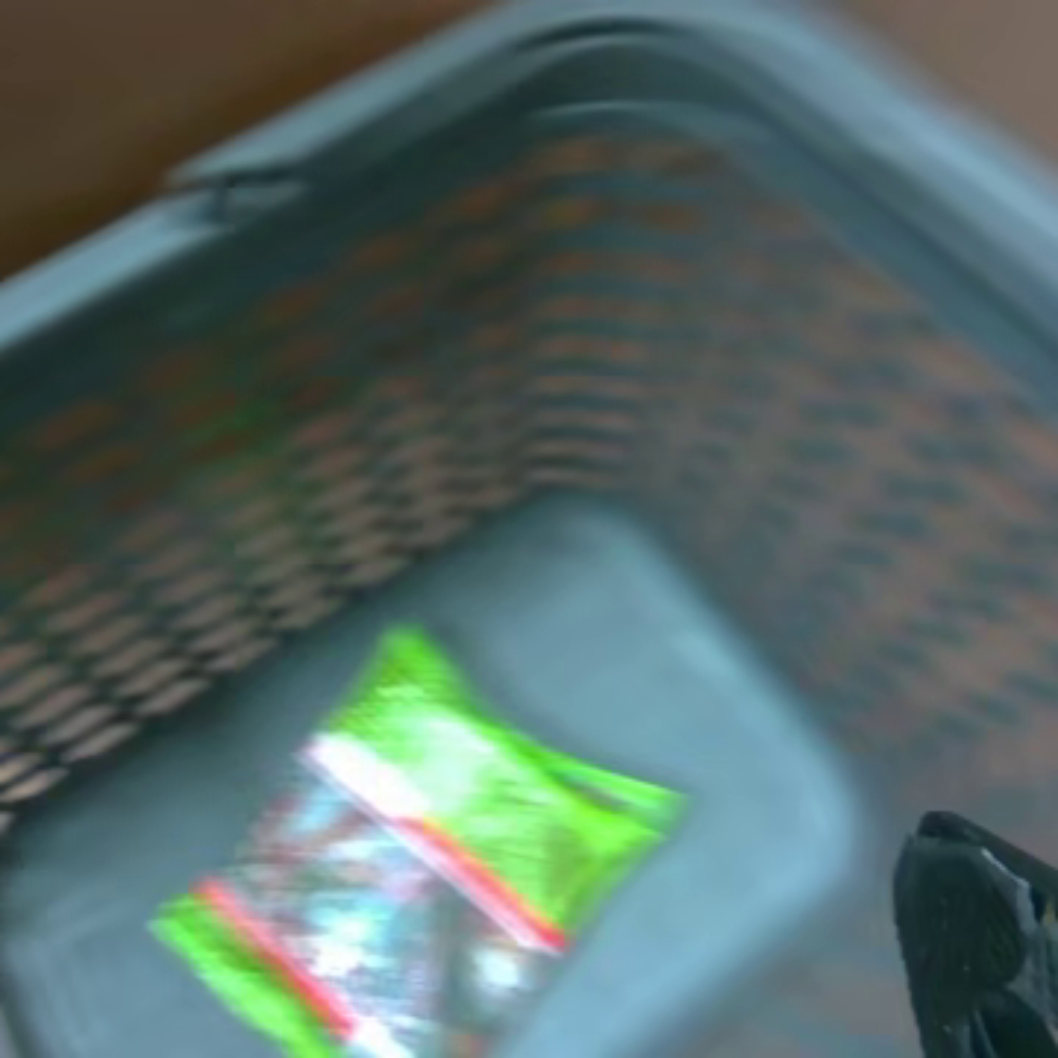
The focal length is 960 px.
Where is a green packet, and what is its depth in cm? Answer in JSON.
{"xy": [445, 839], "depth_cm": 41.0}
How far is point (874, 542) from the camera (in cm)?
32.8
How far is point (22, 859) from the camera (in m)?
0.420
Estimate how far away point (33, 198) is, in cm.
32.8
